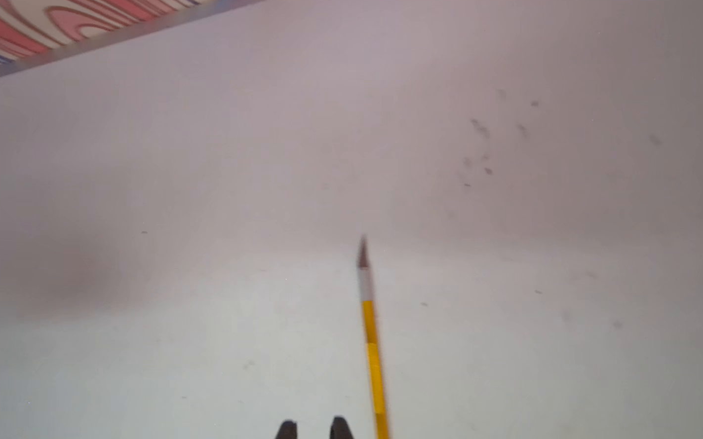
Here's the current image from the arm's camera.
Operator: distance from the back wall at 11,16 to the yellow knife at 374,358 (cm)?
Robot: Looks like 49.0 centimeters.
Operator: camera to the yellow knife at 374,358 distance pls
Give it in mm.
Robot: 221 millimeters or so.
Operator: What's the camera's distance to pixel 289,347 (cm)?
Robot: 23.0 centimeters or so.
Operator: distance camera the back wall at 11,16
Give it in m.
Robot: Around 0.333 meters.
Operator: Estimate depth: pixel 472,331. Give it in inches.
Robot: It's about 8.7 inches away.
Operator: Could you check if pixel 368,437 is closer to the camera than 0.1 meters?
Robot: no
